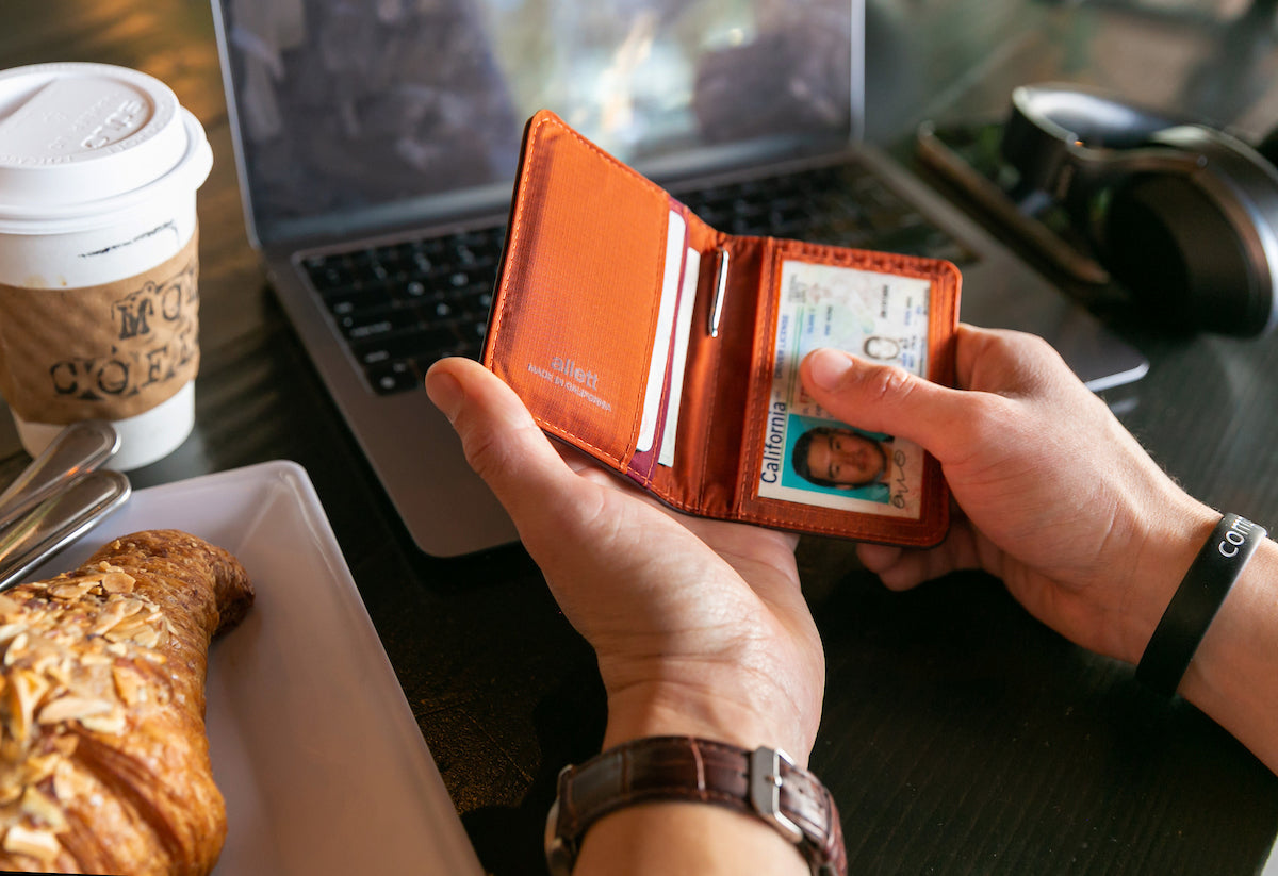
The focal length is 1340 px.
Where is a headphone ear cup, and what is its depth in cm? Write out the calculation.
Pixel: (1177, 254)
Edge pixels: (1117, 185), (1240, 324)
Size in pixels = sqrt((1240 - 1117)^2 + (324 - 185)^2) = 186 px
Physical size ≈ 8.2 cm
Depth = focal length * physical size / size in pixels = 1340 * 8.2 / 186 = 59.1 cm
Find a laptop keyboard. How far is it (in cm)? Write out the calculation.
Pixel: (460, 270)
Edge pixels: (332, 317), (910, 204)
Size in pixels = sqrt((910 - 332)^2 + (317 - 204)^2) = 589 px
Physical size ≈ 25.5 cm
Depth = focal length * physical size / size in pixels = 1340 * 25.5 / 589 = 58.0 cm
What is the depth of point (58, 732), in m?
0.350
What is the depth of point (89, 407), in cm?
46.2
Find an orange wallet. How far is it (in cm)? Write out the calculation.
Pixel: (709, 349)
Edge pixels: (506, 234), (947, 491)
Size in pixels = sqrt((947 - 506)^2 + (491 - 234)^2) = 510 px
Physical size ≈ 18.0 cm
Depth = focal length * physical size / size in pixels = 1340 * 18.0 / 510 = 47.3 cm
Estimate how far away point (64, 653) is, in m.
0.364
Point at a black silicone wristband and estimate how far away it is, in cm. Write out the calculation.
Pixel: (1197, 602)
Edge pixels: (1149, 686), (1245, 518)
Size in pixels = sqrt((1245 - 1149)^2 + (686 - 518)^2) = 193 px
Physical size ≈ 6.5 cm
Depth = focal length * physical size / size in pixels = 1340 * 6.5 / 193 = 45.1 cm
